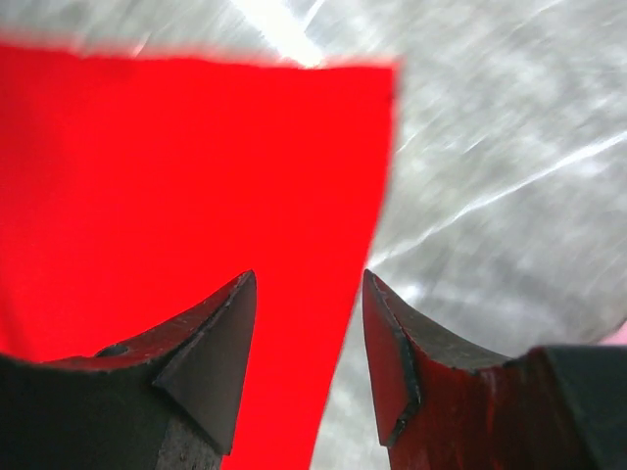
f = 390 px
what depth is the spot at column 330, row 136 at 9.0 inches, roughly.
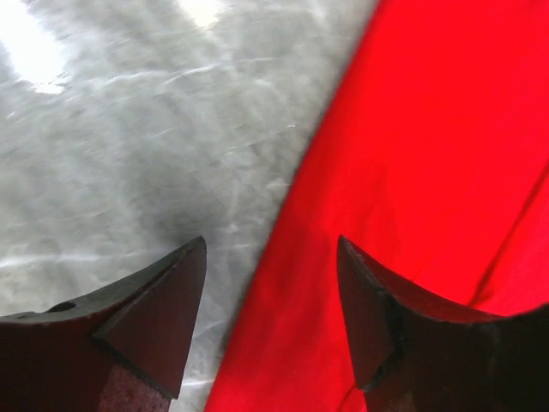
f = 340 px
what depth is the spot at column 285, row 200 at 6.2 inches, roughly.
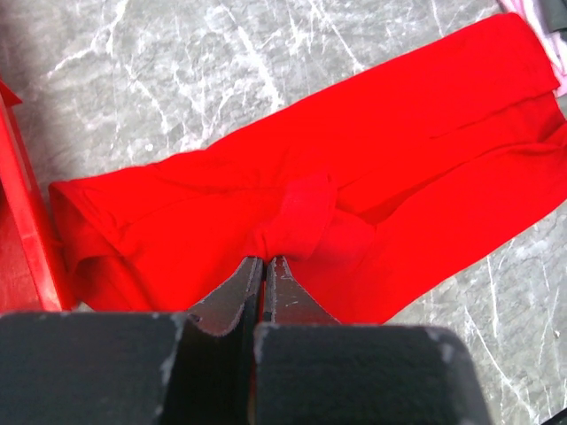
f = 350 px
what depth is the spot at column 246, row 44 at 15.3 inches, roughly.
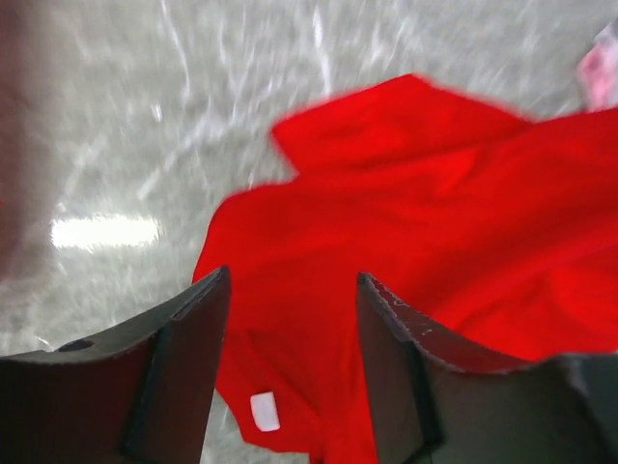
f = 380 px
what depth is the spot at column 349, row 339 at 12.2 inches, roughly.
